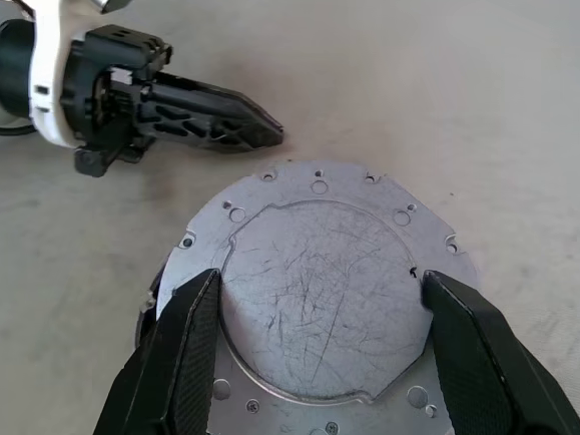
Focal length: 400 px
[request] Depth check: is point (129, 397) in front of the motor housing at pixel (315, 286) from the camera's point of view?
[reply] yep
